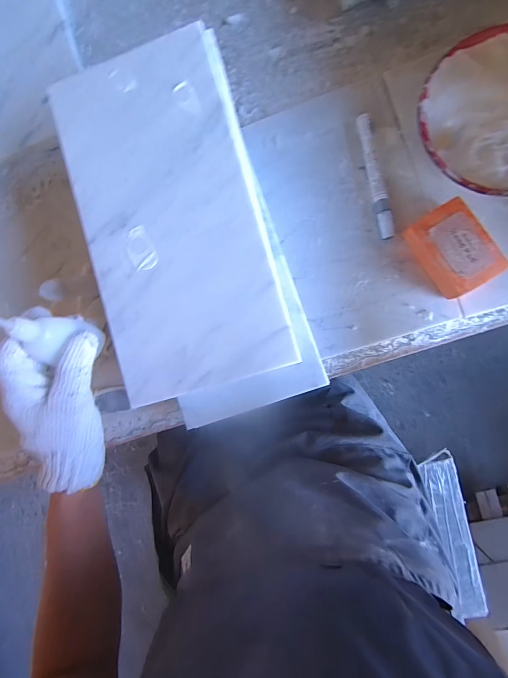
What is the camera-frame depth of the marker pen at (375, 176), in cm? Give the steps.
Opposite edges: (360, 114), (389, 239)
True size across the view ≈ 14.9 cm
Size in pixels = √((389 − 360)² + (239 − 114)²) = 128 px
Focal length ≈ 320 px
Depth = focal length × true size ÷ size in pixels = 320 × 14.9 ÷ 128 = 37.2 cm
